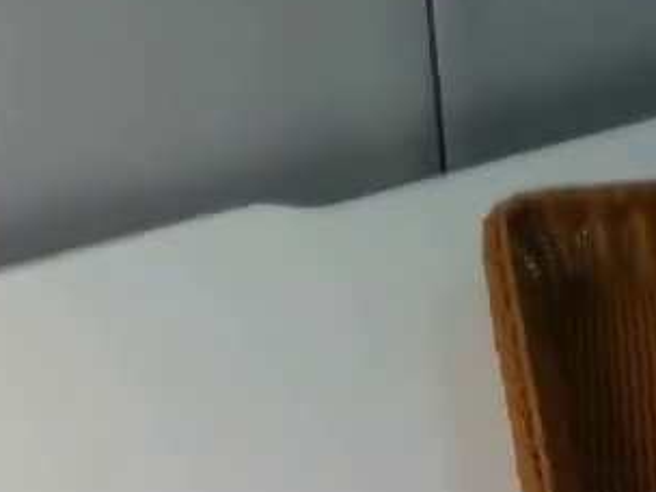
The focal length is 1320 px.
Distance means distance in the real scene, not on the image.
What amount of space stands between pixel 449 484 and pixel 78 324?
0.268 metres

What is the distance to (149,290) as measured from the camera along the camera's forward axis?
832 millimetres

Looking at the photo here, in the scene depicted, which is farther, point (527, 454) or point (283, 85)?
point (283, 85)

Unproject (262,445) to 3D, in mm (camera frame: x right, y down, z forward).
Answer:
(-35, 105, 704)

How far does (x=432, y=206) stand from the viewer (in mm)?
866

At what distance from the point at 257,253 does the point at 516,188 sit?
17.5cm

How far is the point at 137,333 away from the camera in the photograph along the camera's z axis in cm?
79.8

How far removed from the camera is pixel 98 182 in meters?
0.920

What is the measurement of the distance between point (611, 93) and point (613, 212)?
25.6 centimetres

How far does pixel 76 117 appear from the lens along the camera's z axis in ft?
2.921

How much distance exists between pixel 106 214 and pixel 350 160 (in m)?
0.180

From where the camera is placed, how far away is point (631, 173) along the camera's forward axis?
0.871 meters

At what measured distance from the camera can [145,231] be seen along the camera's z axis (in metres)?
0.951

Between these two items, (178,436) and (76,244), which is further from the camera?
(76,244)

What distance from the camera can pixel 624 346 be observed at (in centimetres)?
72.0

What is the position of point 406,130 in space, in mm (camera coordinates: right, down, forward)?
(57, -84, 959)
